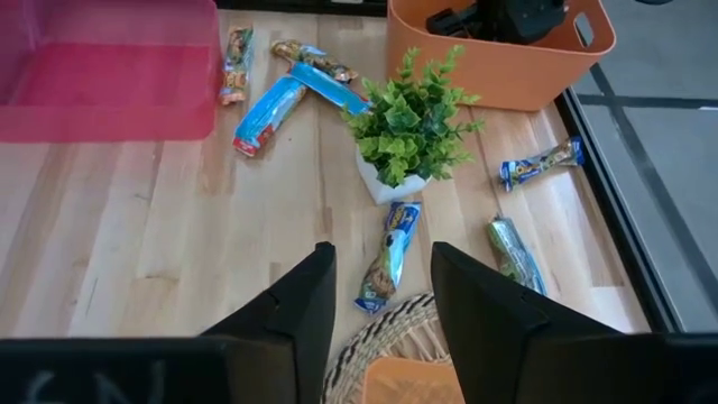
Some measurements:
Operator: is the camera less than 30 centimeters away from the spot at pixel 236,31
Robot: no
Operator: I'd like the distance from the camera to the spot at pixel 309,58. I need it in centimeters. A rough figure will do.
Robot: Somewhere near 50 centimeters.
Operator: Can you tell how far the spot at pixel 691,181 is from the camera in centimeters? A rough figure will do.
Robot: I'd say 160 centimeters.
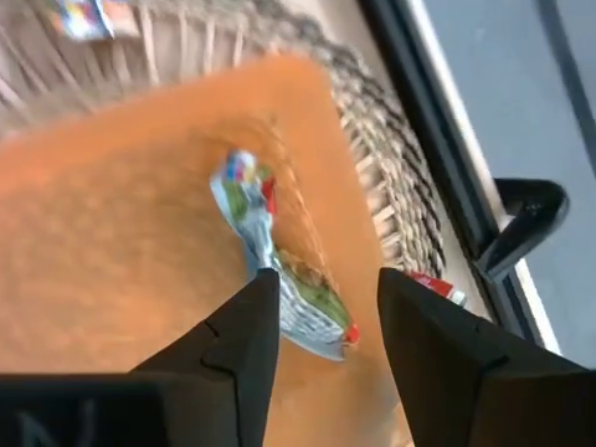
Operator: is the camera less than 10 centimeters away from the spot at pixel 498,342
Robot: yes
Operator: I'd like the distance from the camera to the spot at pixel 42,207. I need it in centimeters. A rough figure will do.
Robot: Somewhere near 20 centimeters.
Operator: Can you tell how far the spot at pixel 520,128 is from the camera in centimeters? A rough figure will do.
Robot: I'd say 133 centimeters.
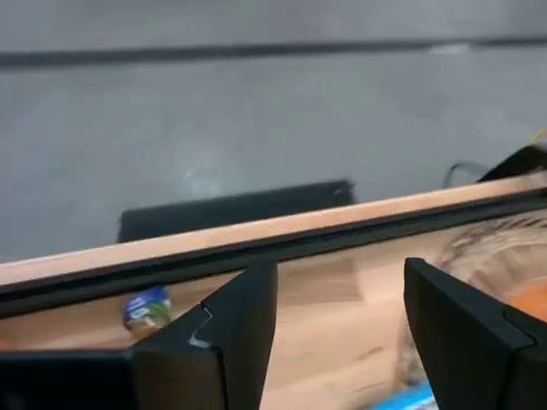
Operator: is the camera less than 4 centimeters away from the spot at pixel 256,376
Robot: no
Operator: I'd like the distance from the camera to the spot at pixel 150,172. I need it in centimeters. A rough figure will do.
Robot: Somewhere near 127 centimeters.
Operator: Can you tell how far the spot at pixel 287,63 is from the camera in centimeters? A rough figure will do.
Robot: I'd say 159 centimeters.
